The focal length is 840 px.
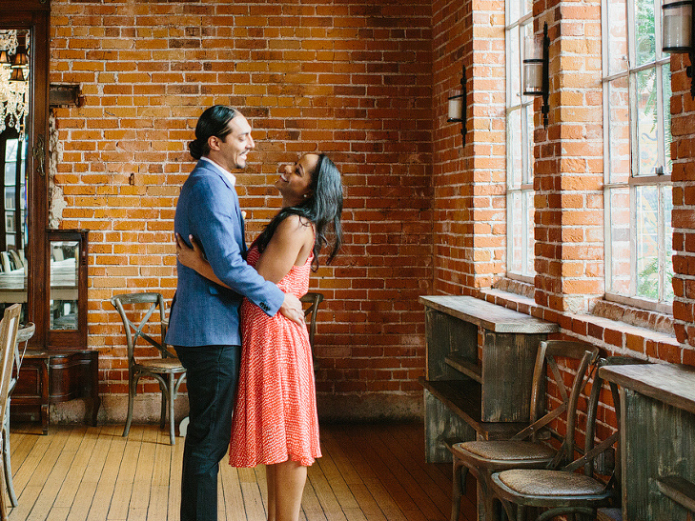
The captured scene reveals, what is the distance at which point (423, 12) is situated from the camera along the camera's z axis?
6.00 meters

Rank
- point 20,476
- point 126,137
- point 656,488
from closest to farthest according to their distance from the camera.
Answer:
point 656,488 < point 20,476 < point 126,137

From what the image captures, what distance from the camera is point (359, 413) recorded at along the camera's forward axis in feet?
19.8

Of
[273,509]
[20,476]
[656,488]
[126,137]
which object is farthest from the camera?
[126,137]

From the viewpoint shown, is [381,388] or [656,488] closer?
[656,488]

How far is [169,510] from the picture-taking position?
4084 millimetres

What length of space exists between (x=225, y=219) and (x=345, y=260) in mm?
2950

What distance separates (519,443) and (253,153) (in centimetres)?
300

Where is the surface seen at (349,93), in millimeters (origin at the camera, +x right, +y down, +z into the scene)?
(10, -1183, 5919)

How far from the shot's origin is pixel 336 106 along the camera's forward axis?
232 inches

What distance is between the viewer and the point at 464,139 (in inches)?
206

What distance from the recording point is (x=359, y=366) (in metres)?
6.04

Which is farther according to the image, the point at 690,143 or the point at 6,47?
the point at 6,47

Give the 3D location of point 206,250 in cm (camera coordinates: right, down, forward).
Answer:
(-52, -3, 305)

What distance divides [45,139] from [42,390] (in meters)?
1.71

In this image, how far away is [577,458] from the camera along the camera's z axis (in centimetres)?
361

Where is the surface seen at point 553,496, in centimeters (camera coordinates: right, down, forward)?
(67, 78, 293)

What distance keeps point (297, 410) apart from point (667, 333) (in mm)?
1376

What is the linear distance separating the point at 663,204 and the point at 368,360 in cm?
303

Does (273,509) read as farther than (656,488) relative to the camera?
Yes

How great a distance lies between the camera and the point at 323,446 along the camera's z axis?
5367 mm

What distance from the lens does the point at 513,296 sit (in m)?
4.59

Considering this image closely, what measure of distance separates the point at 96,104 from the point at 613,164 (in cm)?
351
